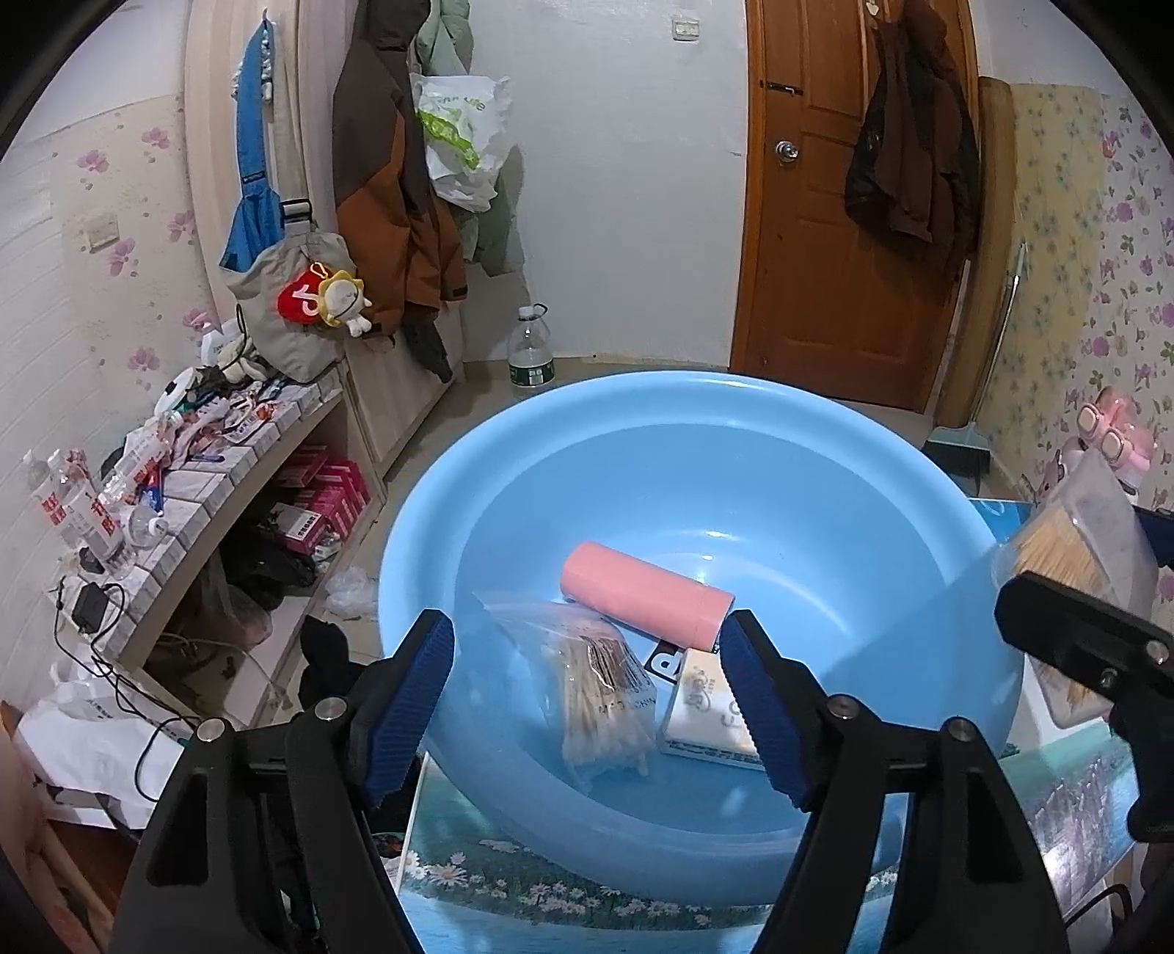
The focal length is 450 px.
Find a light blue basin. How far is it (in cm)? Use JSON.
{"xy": [764, 492], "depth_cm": 25.1}
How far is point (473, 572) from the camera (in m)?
0.182
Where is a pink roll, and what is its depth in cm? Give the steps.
Position in the image: (674, 607)
Edge pixels: (632, 627), (655, 565)
Size in the image = sqrt((655 - 632)**2 + (627 - 565)**2) = 66 px
Physical size ~ 3.2 cm
Distance = focal length * physical size / size in the image = 450 * 3.2 / 66 = 21.8 cm
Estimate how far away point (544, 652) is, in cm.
18.0
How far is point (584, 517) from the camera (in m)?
0.247
